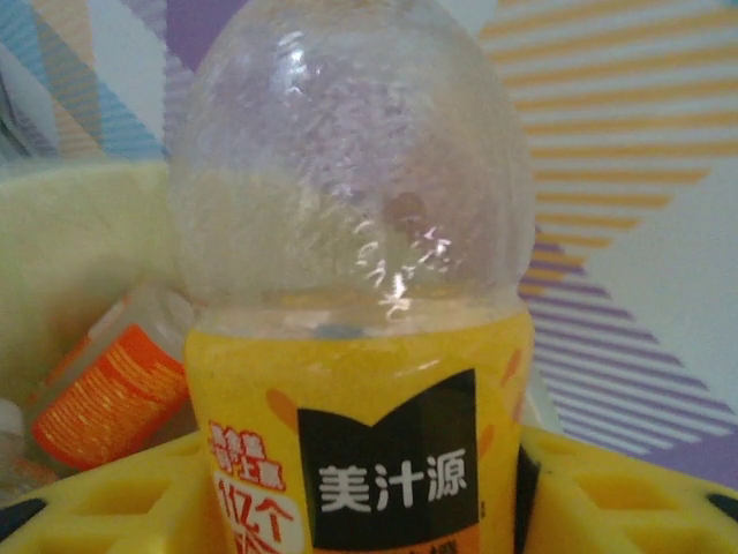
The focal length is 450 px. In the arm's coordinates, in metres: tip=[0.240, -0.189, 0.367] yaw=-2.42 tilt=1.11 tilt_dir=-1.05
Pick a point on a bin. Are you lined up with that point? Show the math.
Bin: pixel (81, 255)
Spot straight below the gripper: (370, 449)
Offset right in the image ≈ -0.094 m
Offset up in the image ≈ 0.095 m
Image right, in the arm's axes = (cos(yaw), sin(yaw)) = (cos(-2.42), sin(-2.42)) = (-0.751, -0.661)
Image up, in the arm's axes = (-sin(yaw), cos(yaw)) = (0.661, -0.751)
Move = offset right × image right + offset up × image up = -0.094 × (-0.751, -0.661) + 0.095 × (0.661, -0.751) = (0.133, -0.009) m
Target = tip + move = (0.240, -0.189) + (0.133, -0.009) = (0.373, -0.198) m
Length of the move = √(0.133² + (-0.009)²) = 0.133 m
Lined up (within 0.02 m)? 0.133 ≥ 0.02, so no
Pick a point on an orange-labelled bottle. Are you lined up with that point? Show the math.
Orange-labelled bottle: pixel (110, 394)
Spot straight below the gripper: (370, 449)
Offset right in the image ≈ -0.070 m
Offset up in the image ≈ 0.049 m
Image right, in the arm's axes = (cos(yaw), sin(yaw)) = (cos(-2.42), sin(-2.42)) = (-0.751, -0.661)
Image up, in the arm's axes = (-sin(yaw), cos(yaw)) = (0.661, -0.751)
Move = offset right × image right + offset up × image up = -0.070 × (-0.751, -0.661) + 0.049 × (0.661, -0.751) = (0.085, 0.009) m
Target = tip + move = (0.240, -0.189) + (0.085, 0.009) = (0.325, -0.180) m
Length of the move = √(0.085² + 0.009²) = 0.085 m
Lined up (within 0.02 m)? 0.085 ≥ 0.02, so no
